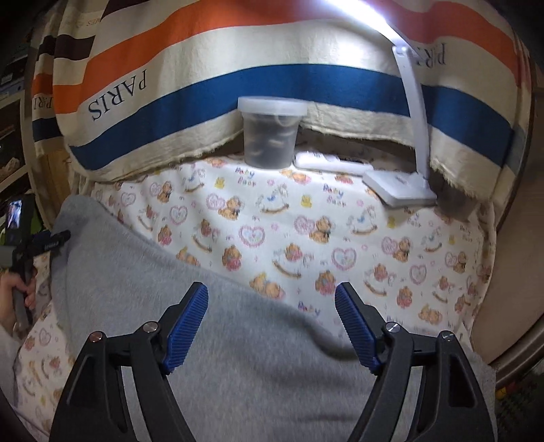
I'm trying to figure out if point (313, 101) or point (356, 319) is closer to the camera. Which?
point (356, 319)

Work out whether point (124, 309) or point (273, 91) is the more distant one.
point (273, 91)

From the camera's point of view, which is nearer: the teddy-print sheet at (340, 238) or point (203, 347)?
point (203, 347)

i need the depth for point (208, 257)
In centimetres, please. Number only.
30.7

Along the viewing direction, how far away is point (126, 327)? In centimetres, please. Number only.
19.8

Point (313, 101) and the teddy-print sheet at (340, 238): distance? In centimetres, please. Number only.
21.4

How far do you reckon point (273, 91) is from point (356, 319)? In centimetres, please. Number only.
33.2

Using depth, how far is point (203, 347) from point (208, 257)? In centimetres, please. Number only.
14.3

